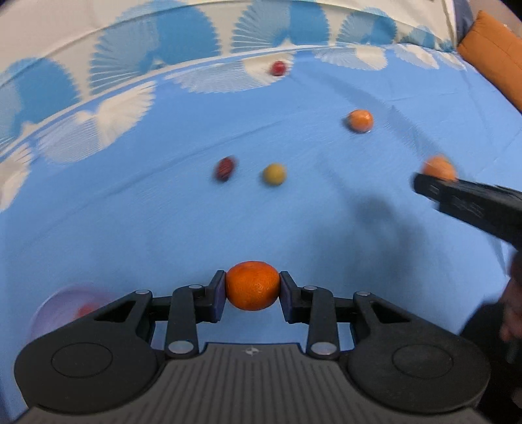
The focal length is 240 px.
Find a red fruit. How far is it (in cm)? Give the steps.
Position in the image: (225, 167)
Opposite edges: (219, 180), (230, 156)
Size in pixels = √((230 − 219)² + (180 − 156)²) = 26 px
Physical size ≈ 3.2 cm
Distance from the camera = focal length × physical size ÷ size in pixels = 240 × 3.2 ÷ 26 = 29.5 cm
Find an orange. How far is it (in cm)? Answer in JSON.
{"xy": [253, 281], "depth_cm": 12.5}
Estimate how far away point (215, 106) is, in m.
0.36
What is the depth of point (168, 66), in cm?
39.4
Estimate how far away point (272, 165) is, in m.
0.27
